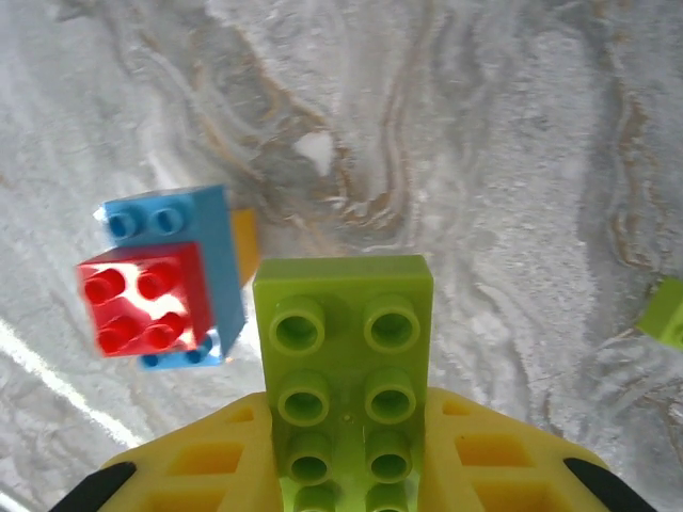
how far away is the long lime-green lego brick at (x=344, y=352) from the camera in this shot

8.1 cm

The partly built carrot at (x=171, y=283) and the spot at pixel (x=499, y=286): which is further from the camera?

The spot at pixel (x=499, y=286)

So how far away from us is the spot at pixel (x=575, y=50) in this picture?

19.2 cm

what is distance of the red brick at (x=144, y=309) to the camera

13.0 cm

Let me know whether the spot at pixel (x=283, y=356) is farther from the camera than 18 cm. Yes or no?

No

Depth estimate for the spot at pixel (x=435, y=166), please.

20.8 cm

How far is the spot at pixel (x=590, y=19) from where the picture was taken?

18.9 cm

